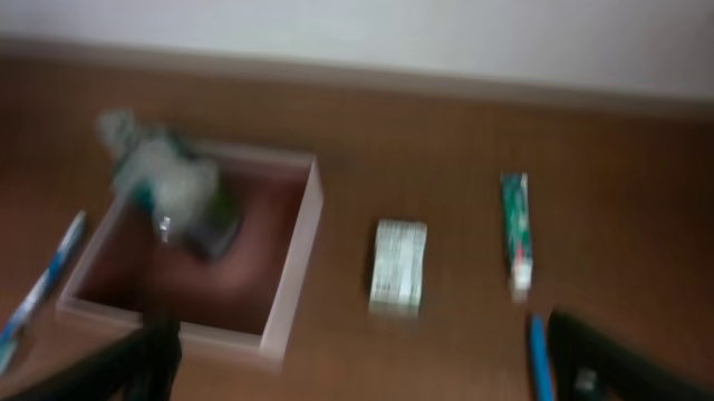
Q1. Estimate the real-world distance between the spot at pixel [408, 65] and the spot at pixel [364, 303].
A) 0.227 m B) 0.627 m C) 0.378 m
A1. C) 0.378 m

Q2. Can you tell how far the spot at pixel [309, 78] is from the camera?
A) 0.583 m B) 0.269 m C) 0.396 m
A2. A) 0.583 m

Q3. Please compute the straight-line distance between the spot at pixel [309, 78] and the spot at pixel [609, 77].
A) 0.450 m B) 0.319 m
A3. A) 0.450 m

Q4. how far away is the spot at pixel [71, 227] from the camera in this shot
A) 0.446 m B) 0.120 m C) 0.231 m
A4. A) 0.446 m

Q5. I'm checking: the spot at pixel [609, 77] further than 0.4 m from the camera?
A) No B) Yes
A5. B) Yes

Q6. Report the depth value at the spot at pixel [408, 65].
A) 1.081 m B) 0.160 m C) 0.572 m D) 0.302 m
A6. C) 0.572 m

Q7. How do the spot at pixel [364, 303] and the spot at pixel [27, 107] compare, which is closer to the camera?
A) the spot at pixel [27, 107] B) the spot at pixel [364, 303]
A7. B) the spot at pixel [364, 303]

